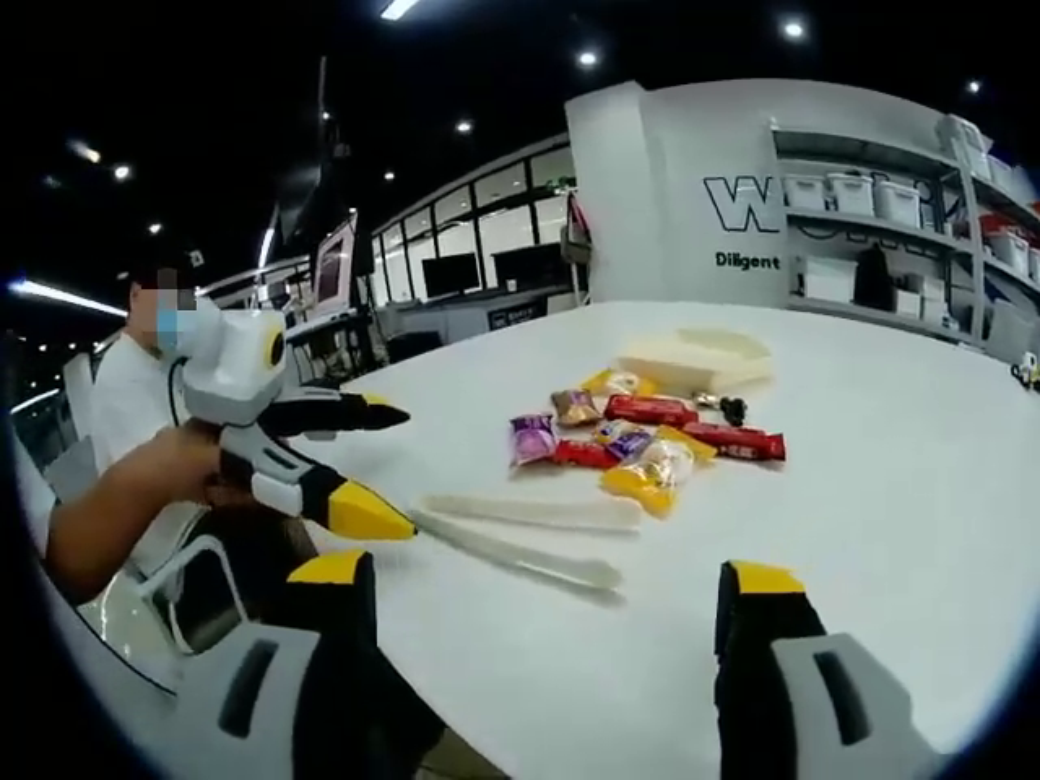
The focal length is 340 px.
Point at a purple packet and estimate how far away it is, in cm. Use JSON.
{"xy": [532, 429], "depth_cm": 27.3}
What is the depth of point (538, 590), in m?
0.149
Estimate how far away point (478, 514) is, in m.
0.209
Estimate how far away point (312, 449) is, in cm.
32.6
